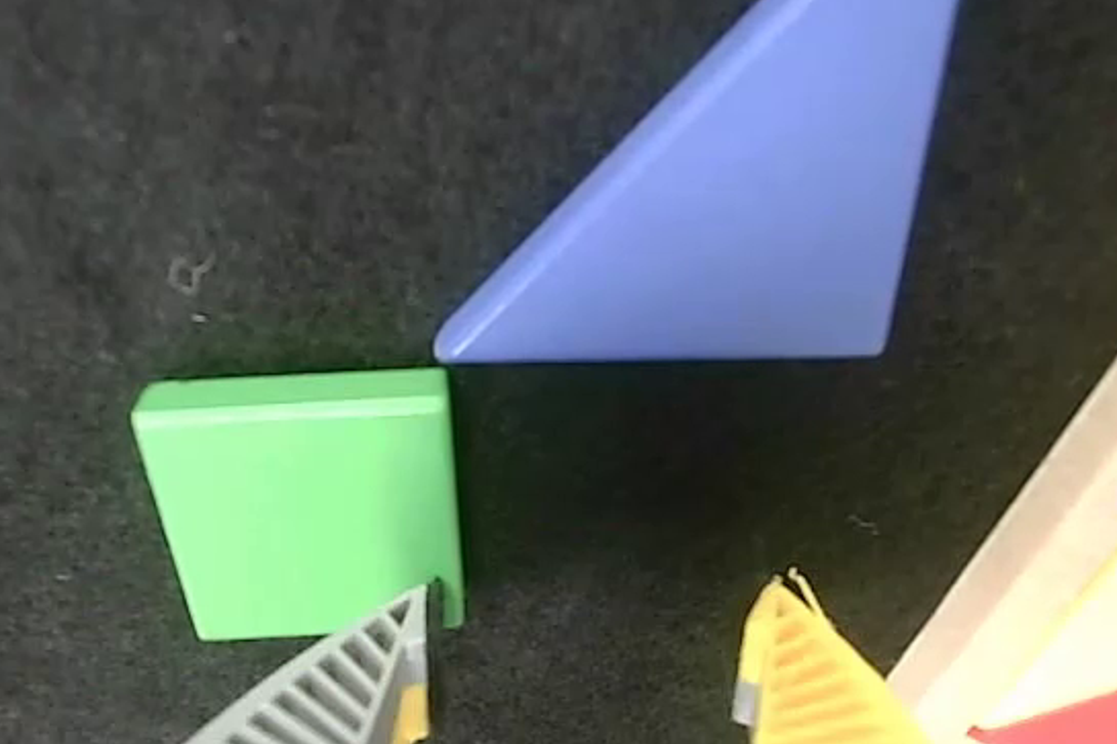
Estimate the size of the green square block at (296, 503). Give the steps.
True span: about 3.5 cm
Opposite edges: (161, 514), (453, 492)
Span in the image = sqrt((453 - 161)^2 + (514 - 492)^2) = 293 px
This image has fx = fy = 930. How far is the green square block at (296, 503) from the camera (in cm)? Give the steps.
Distance from the camera = focal length * true span / span in the image = 930 * 3.5 / 293 = 11.1 cm
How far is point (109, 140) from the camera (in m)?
0.095
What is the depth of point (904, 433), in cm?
11.3
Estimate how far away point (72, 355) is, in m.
0.109
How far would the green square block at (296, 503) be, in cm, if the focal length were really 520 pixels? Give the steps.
Distance from the camera = focal length * true span / span in the image = 520 * 3.5 / 293 = 6.2 cm
